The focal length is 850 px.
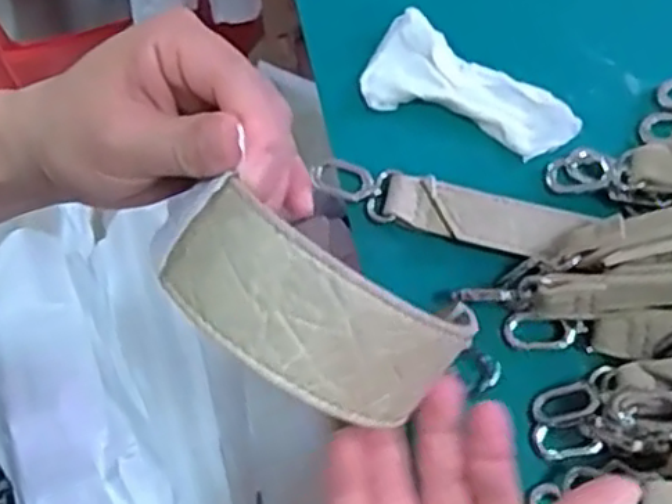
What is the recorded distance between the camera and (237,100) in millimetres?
262

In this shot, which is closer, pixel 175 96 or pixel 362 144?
pixel 175 96

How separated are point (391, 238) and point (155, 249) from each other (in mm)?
203

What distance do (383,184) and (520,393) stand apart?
0.361ft

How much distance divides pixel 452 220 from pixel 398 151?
0.046 metres

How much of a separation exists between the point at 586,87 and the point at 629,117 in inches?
0.94

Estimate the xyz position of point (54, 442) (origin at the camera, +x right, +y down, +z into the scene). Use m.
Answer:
(-0.143, 0.097, 0.430)

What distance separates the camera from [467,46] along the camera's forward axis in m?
0.407

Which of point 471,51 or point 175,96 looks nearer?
point 175,96

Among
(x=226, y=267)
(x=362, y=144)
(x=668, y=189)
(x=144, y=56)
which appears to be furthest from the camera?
(x=362, y=144)

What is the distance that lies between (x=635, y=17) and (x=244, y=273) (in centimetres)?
26.6

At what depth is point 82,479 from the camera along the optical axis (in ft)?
1.365

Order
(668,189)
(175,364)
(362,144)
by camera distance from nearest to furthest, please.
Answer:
(668,189) → (362,144) → (175,364)

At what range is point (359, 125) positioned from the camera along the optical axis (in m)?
0.404

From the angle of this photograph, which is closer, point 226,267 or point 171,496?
point 226,267

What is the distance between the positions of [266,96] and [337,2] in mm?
157

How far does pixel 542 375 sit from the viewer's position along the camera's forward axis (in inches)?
14.68

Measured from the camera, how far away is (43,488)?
41.2cm

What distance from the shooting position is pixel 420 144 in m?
0.402

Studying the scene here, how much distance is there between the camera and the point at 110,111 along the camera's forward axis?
28.3 cm

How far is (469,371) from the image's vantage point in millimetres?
371

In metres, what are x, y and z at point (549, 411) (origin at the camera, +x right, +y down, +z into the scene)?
(0.091, 0.068, 0.365)

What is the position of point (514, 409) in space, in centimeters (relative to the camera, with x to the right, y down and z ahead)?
(7.7, 6.8, 37.0)
